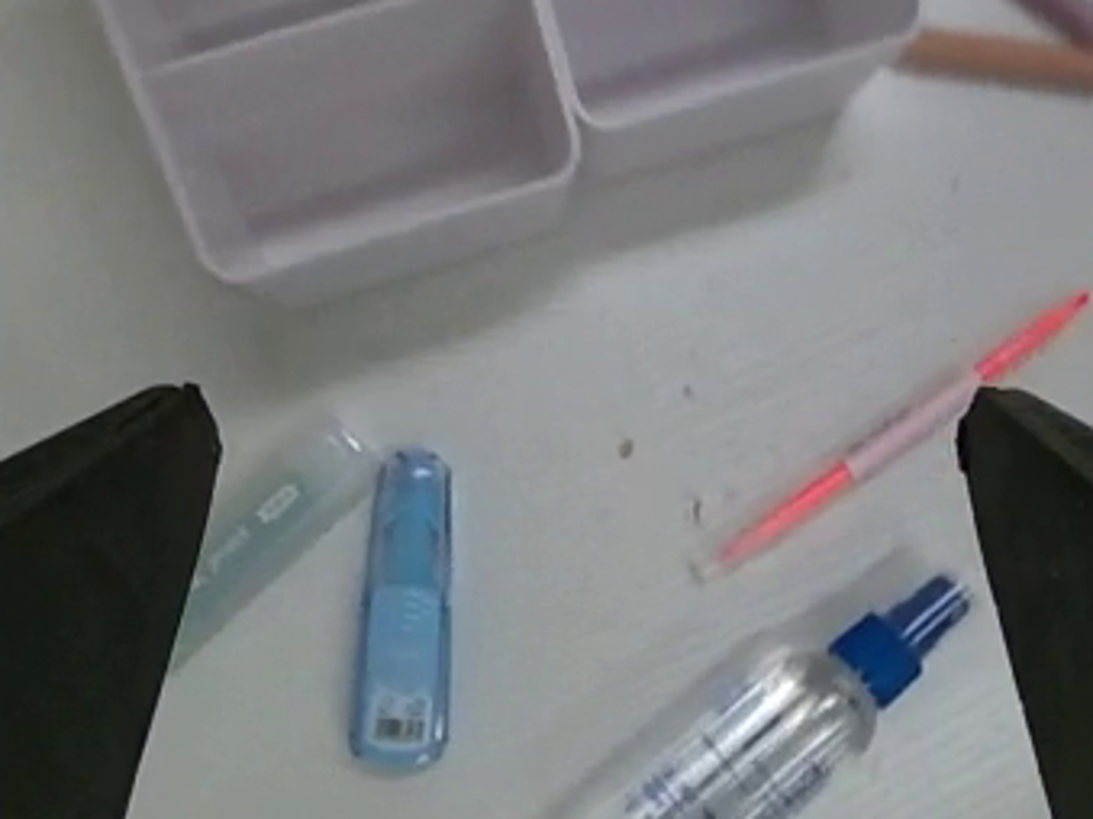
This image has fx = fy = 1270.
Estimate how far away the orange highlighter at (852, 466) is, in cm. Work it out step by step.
True span ≈ 14.5 cm
Endpoints: (697, 575), (1089, 302)
Span in pixels = √((1089 − 697)² + (575 − 302)²) = 478 px
Depth = focal length × true span ÷ span in pixels = 1270 × 14.5 ÷ 478 = 38.5 cm
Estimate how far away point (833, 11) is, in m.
0.374
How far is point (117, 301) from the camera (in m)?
0.363
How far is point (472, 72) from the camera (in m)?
0.348
